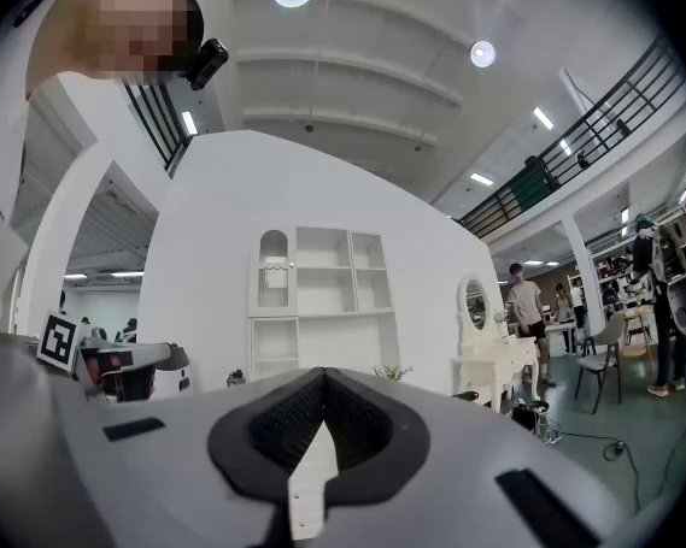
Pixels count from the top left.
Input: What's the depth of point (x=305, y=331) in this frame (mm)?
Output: 1313 mm
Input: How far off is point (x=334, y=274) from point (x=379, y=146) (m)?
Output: 5.120 m
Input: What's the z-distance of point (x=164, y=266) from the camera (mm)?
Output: 1148 mm
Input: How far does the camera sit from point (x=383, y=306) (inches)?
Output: 55.0 in
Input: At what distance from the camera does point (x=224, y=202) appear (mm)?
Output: 1462 mm
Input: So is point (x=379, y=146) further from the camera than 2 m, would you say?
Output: yes
